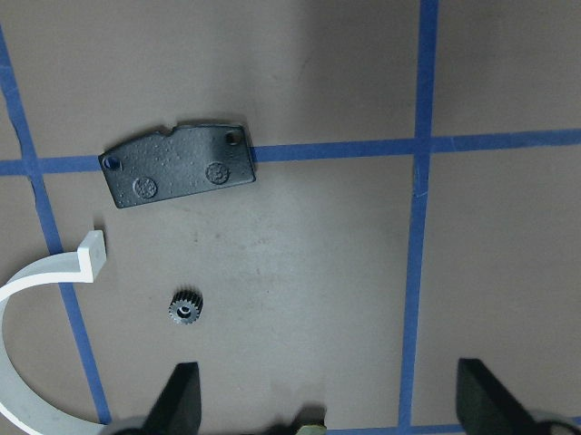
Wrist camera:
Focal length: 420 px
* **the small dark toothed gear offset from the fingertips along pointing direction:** 12.6 centimetres
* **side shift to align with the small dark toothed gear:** left by 8.6 centimetres
